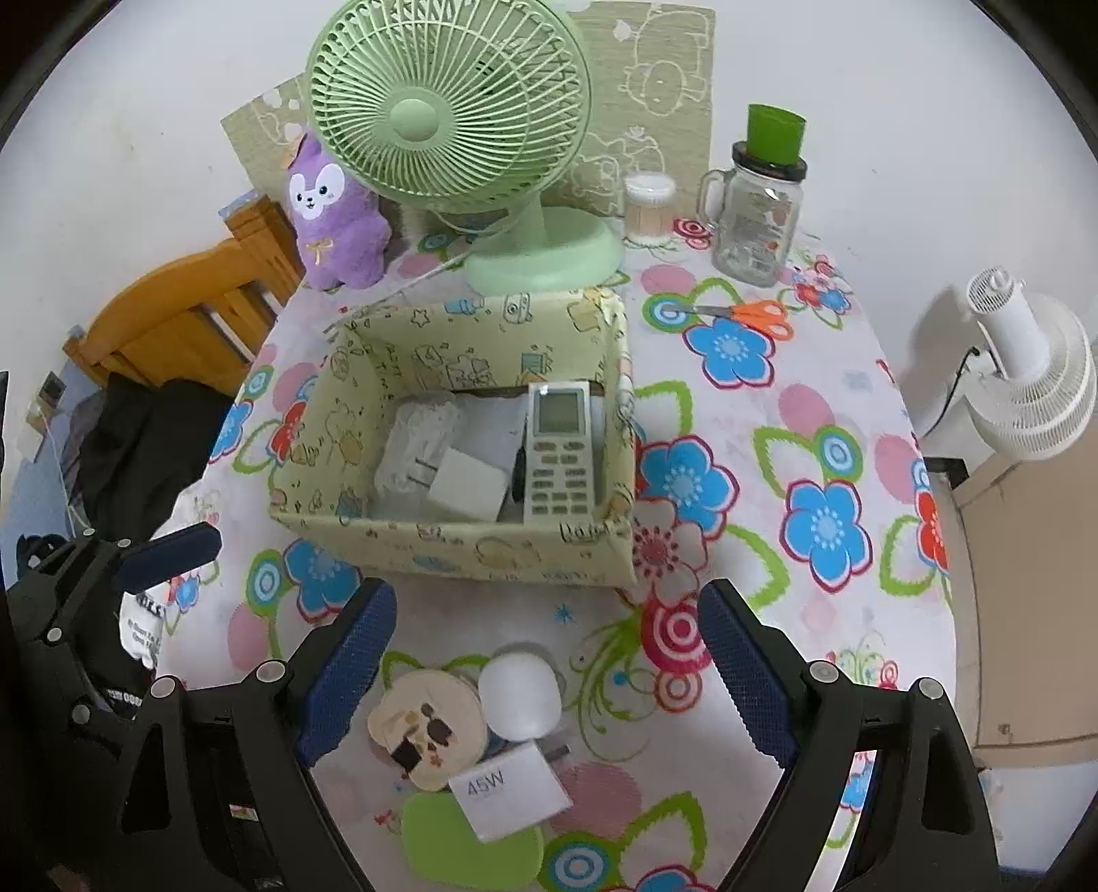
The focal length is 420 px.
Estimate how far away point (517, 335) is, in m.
0.27
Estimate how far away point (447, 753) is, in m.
0.21
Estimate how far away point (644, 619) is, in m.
0.24
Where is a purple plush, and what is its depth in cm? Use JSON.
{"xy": [341, 227], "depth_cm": 38.1}
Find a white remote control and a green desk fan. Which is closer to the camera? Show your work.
White remote control: at (558, 423), depth ≈ 28.6 cm
Green desk fan: at (463, 134), depth ≈ 20.7 cm
Compare the depths: 20.7 < 28.6
Answer: green desk fan
